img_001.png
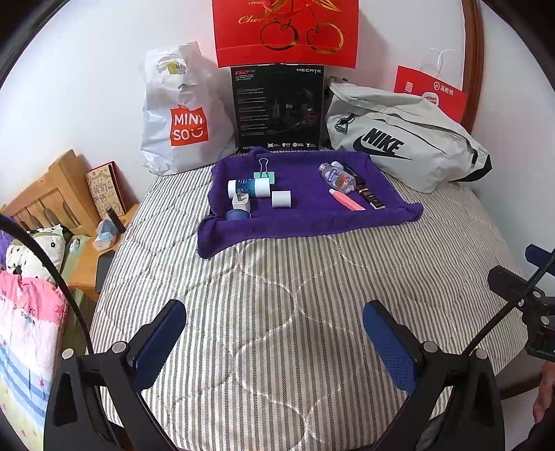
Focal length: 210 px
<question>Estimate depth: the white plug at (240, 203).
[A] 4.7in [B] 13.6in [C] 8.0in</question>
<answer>[B] 13.6in</answer>
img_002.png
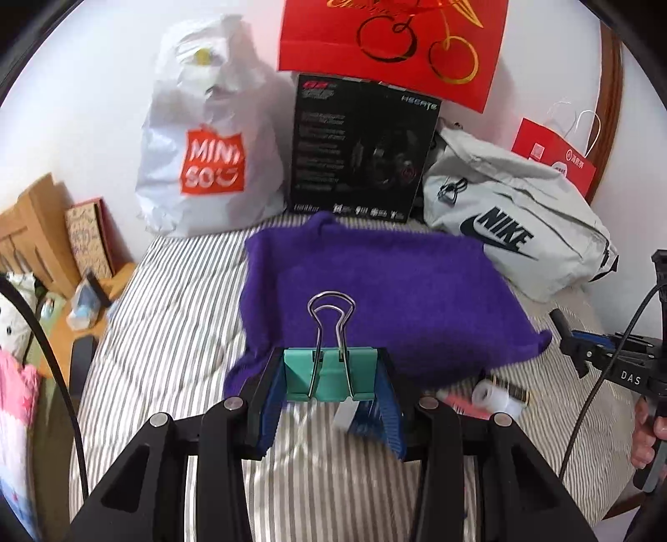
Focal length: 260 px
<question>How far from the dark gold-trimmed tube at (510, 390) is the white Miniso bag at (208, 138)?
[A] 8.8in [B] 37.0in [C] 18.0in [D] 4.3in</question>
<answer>[C] 18.0in</answer>
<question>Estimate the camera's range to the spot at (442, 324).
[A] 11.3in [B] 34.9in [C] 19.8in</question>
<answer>[A] 11.3in</answer>
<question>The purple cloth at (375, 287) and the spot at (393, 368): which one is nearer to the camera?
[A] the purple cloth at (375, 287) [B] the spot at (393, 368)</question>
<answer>[B] the spot at (393, 368)</answer>
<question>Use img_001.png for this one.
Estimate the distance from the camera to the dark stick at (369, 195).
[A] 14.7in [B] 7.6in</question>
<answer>[A] 14.7in</answer>
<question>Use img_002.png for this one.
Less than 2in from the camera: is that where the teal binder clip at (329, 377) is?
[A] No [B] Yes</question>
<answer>[A] No</answer>
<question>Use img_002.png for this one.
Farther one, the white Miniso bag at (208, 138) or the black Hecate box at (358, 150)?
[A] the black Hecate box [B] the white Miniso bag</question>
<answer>[A] the black Hecate box</answer>
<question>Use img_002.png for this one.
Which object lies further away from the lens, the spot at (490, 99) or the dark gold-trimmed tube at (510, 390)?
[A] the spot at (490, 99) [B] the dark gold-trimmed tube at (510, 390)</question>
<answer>[A] the spot at (490, 99)</answer>
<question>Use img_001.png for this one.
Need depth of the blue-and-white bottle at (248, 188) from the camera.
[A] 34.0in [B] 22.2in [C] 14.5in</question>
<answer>[C] 14.5in</answer>
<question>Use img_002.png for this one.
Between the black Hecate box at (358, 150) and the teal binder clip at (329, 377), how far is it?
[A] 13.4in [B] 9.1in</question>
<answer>[A] 13.4in</answer>
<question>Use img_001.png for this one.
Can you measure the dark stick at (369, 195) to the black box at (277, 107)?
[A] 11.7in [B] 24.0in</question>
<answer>[A] 11.7in</answer>
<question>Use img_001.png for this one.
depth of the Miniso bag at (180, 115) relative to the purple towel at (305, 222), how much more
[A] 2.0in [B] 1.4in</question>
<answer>[A] 2.0in</answer>
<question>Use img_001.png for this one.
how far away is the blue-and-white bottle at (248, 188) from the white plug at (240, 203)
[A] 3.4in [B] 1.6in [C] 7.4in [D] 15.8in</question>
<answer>[B] 1.6in</answer>
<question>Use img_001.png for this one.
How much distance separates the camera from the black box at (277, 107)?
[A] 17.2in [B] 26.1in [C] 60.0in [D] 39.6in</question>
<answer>[A] 17.2in</answer>
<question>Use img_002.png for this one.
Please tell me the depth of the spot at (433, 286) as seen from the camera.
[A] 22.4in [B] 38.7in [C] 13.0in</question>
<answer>[C] 13.0in</answer>
